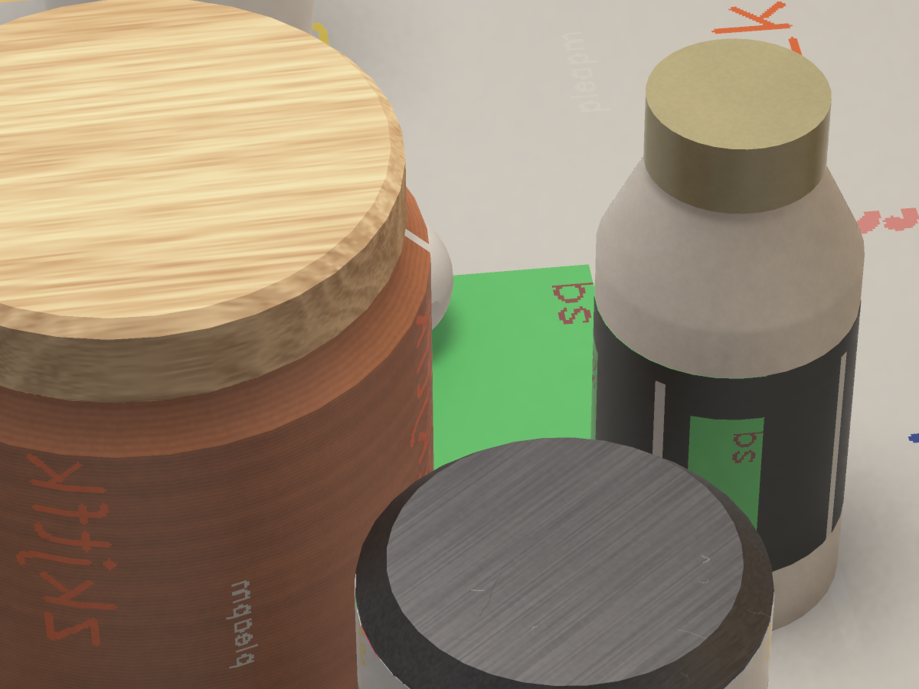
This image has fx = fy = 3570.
The range from the camera to the bottle seen at column 737, row 300 is 0.58 metres.
Along the camera's viewing axis, the spot at column 660, row 440 is 0.60 metres out.
distance from the bottle seen at column 737, row 300 to the spot at column 181, row 135 is roughly 0.12 metres
From the spot at column 2, row 57 to the spot at column 13, row 651 it is 0.09 metres.
The spot at column 203, row 542 sits 0.49 metres from the camera.
The range from the camera to the spot at column 127, row 136 is 0.50 metres.
